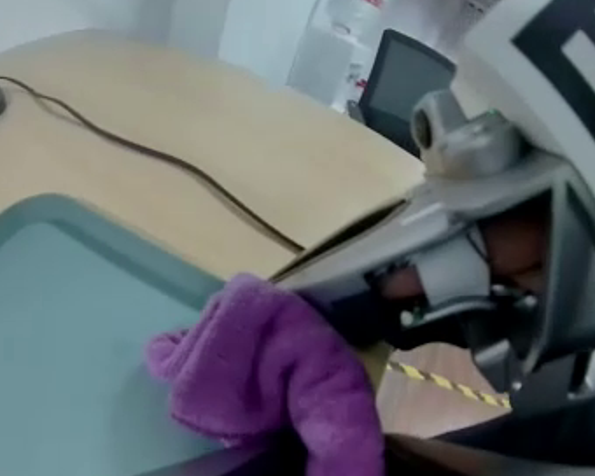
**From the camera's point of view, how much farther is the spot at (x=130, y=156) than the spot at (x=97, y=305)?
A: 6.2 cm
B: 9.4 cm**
B

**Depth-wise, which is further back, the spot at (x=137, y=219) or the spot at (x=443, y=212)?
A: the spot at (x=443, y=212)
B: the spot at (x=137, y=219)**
B

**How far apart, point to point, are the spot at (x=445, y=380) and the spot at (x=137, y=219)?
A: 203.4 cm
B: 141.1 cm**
B

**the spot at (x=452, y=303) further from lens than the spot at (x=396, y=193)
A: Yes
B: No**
B

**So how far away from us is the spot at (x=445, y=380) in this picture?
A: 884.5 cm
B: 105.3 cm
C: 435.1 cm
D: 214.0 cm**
B

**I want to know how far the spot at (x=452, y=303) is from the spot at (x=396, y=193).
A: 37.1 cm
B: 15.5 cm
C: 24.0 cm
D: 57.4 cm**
C

